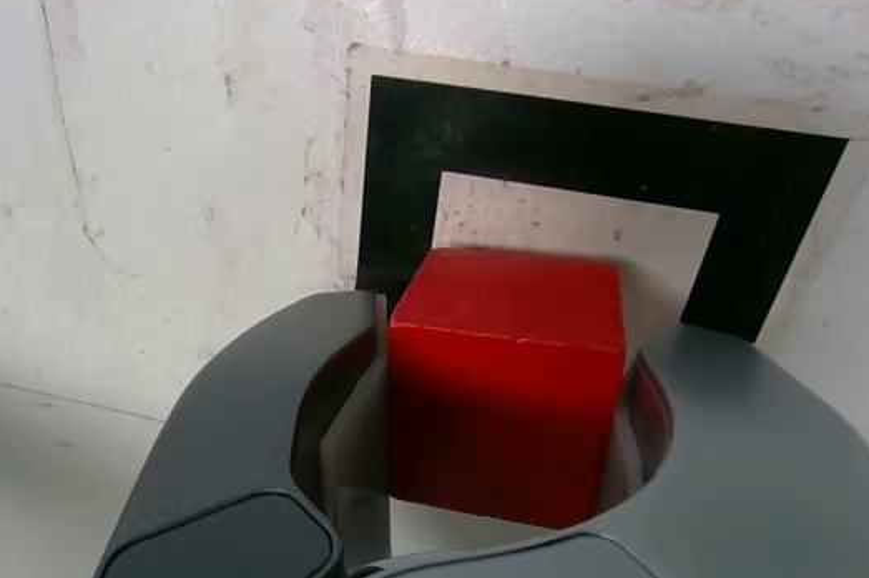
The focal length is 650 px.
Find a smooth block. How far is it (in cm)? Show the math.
Pixel: (505, 339)
Endpoints: (389, 371), (616, 399)
Size in pixels = sqrt((616 - 389)^2 + (399 - 371)^2) = 229 px
Real size: about 3.8 cm
Distance from the camera = focal length * real size / size in pixels = 650 * 3.8 / 229 = 10.8 cm
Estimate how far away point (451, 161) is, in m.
0.146
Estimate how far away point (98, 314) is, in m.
0.192
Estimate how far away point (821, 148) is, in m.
0.128
